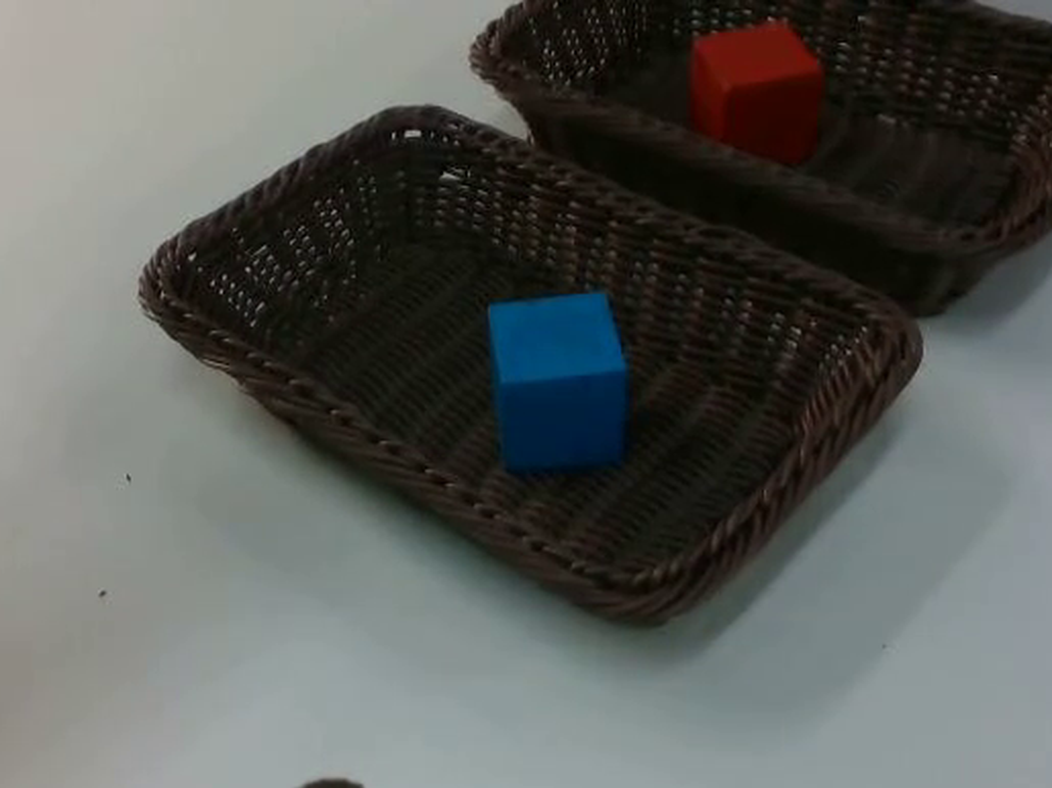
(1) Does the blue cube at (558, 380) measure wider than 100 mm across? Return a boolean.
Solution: false
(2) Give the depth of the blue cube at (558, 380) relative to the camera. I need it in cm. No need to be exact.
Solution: 48 cm
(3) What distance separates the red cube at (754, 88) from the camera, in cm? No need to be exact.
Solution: 60 cm
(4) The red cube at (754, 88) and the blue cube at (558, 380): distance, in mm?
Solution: 221 mm
